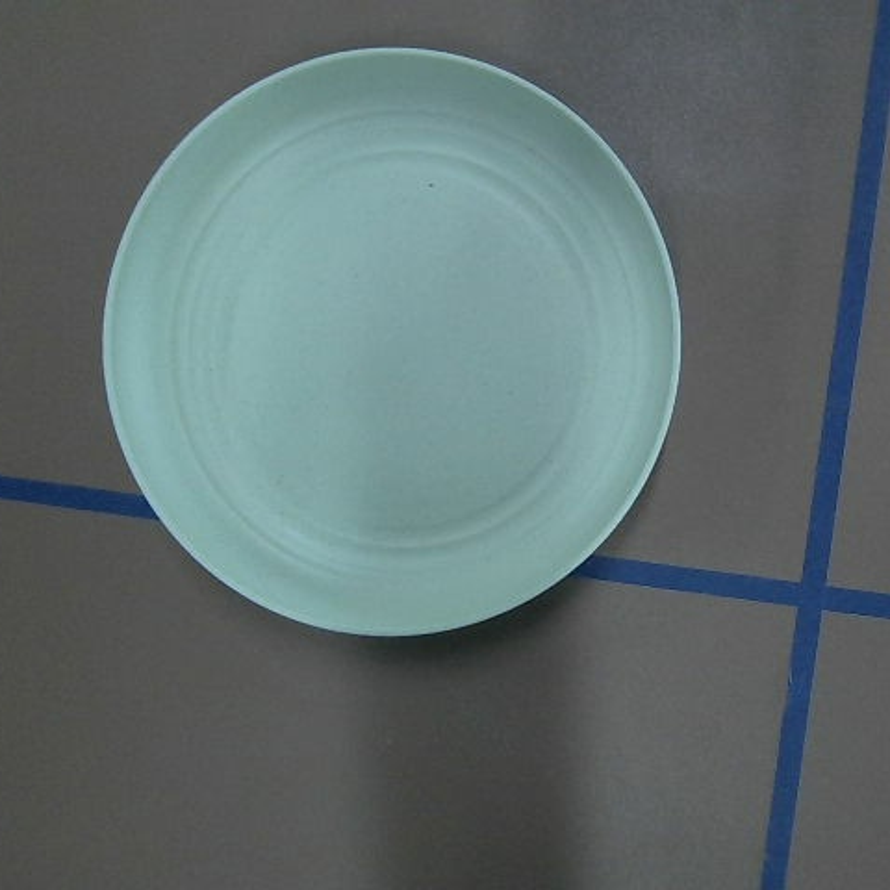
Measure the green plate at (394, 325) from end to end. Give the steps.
Physical size ≈ 23.0 cm
Edges: (392, 49), (392, 633)
Size in the image = 633 - 49 = 584 px
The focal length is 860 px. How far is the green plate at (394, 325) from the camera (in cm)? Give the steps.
Distance from the camera = focal length · physical size / size in the image = 860 · 23.0 / 584 = 33.9 cm
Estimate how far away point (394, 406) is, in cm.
36.0
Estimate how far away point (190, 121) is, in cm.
37.0
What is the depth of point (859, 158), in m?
0.352
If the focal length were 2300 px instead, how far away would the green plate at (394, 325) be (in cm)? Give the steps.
Distance from the camera = focal length · physical size / size in the image = 2300 · 23.0 / 584 = 90.6 cm
